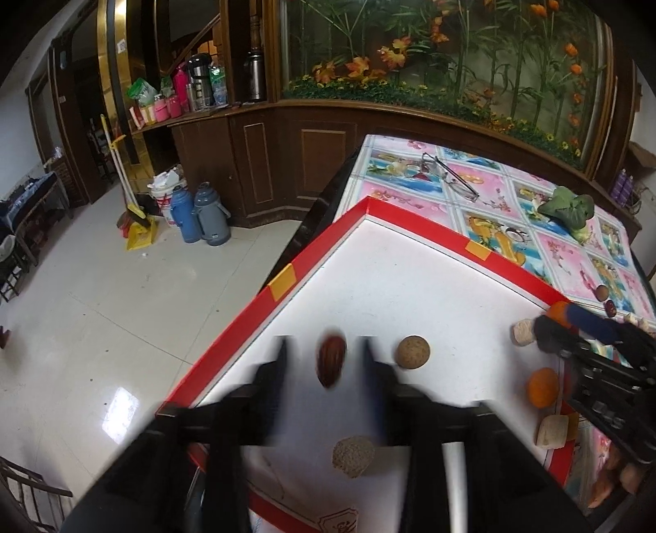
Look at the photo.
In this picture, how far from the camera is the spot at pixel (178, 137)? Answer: 104.0 cm.
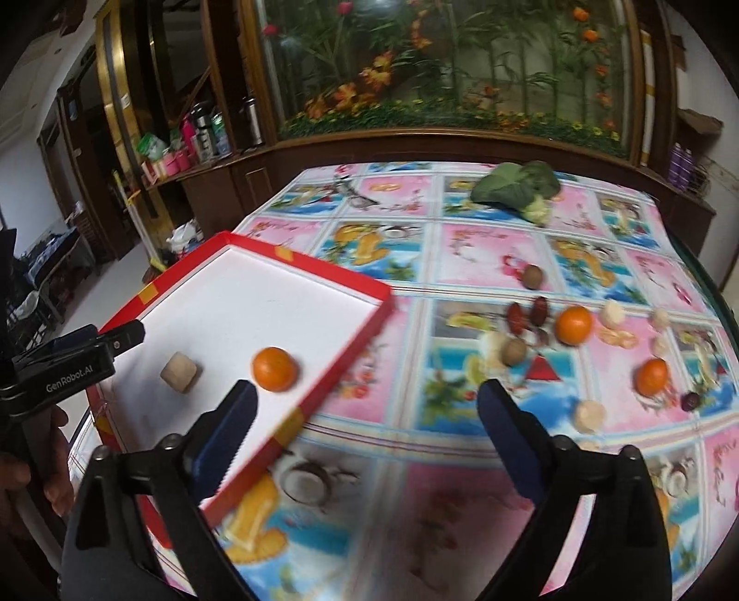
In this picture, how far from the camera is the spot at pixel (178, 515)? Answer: 3.8 cm.
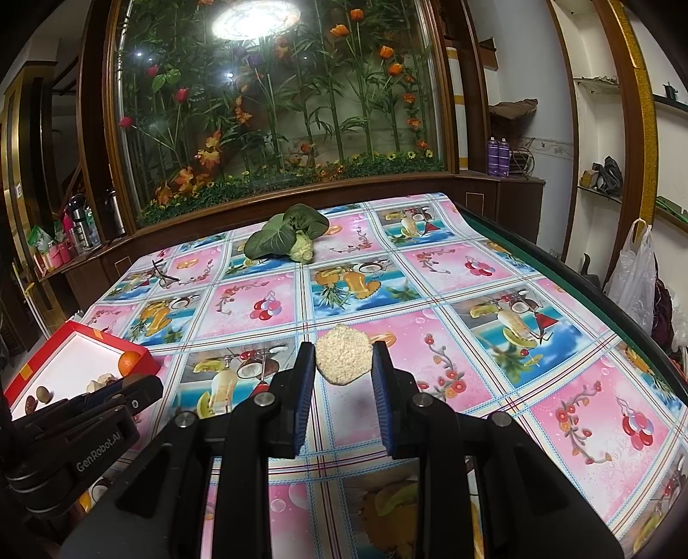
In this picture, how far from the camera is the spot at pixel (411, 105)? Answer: 108.7 cm.
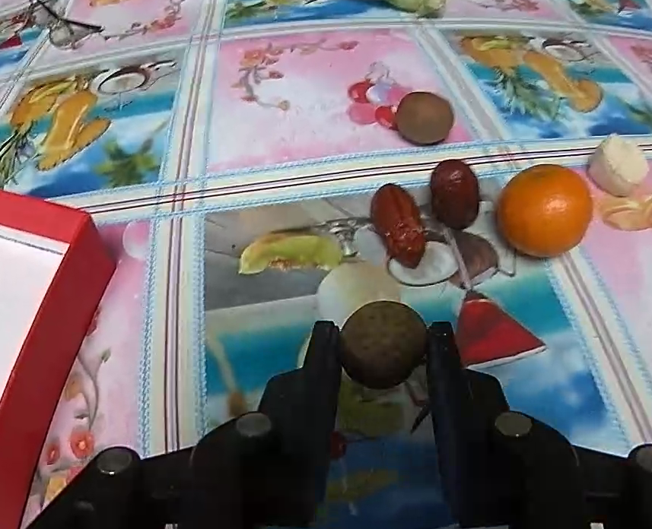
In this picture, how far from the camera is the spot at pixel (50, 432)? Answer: 12.2 cm.
